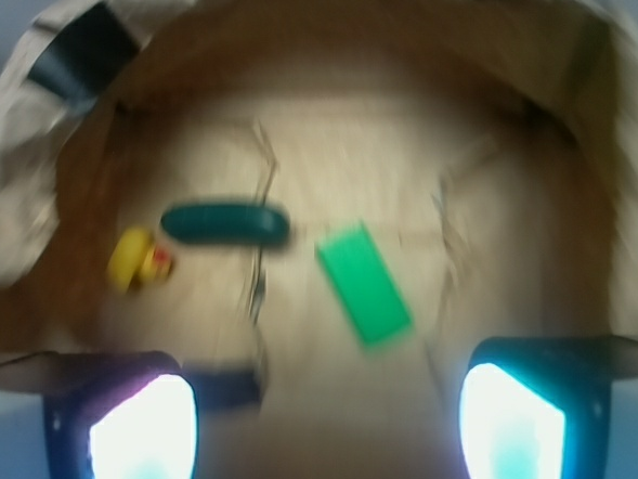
**Question:** Where in the image do you see a capsule, and how far from the camera (in cm)?
**Answer:** (224, 223), 19.2 cm

**Question:** What depth would a depth sensor at the camera report for the spot at pixel (29, 251)?
**Answer:** 12.0 cm

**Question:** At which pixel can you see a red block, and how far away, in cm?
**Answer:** The camera can't see the red block from here.

**Question:** please estimate depth for the block located at (362, 285)
**Answer:** 19.8 cm

